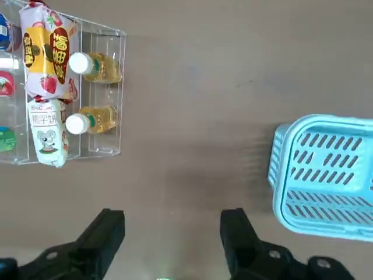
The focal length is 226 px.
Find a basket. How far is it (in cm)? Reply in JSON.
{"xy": [326, 175], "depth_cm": 60.1}
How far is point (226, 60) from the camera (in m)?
0.563
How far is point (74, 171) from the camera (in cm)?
64.1
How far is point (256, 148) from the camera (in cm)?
59.9
